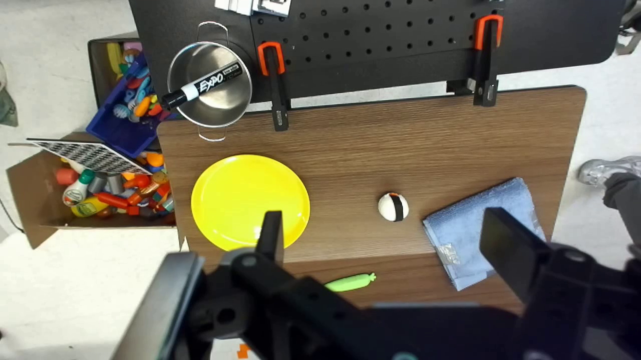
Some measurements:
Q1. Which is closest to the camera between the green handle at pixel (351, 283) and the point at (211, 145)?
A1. Between the green handle at pixel (351, 283) and the point at (211, 145), the one closer to the camera is the point at (211, 145).

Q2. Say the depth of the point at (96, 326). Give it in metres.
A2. The z-distance from the camera to the point at (96, 326) is 1.905 m.

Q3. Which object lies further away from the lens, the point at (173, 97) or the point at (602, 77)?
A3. Comparing the point at (602, 77) and the point at (173, 97), the more distant object is the point at (602, 77).

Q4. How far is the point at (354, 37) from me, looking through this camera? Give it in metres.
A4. The point at (354, 37) has a depth from the camera of 0.449 m.

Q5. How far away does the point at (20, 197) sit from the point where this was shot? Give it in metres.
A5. Measured from the camera, the point at (20, 197) is 1.207 m away.

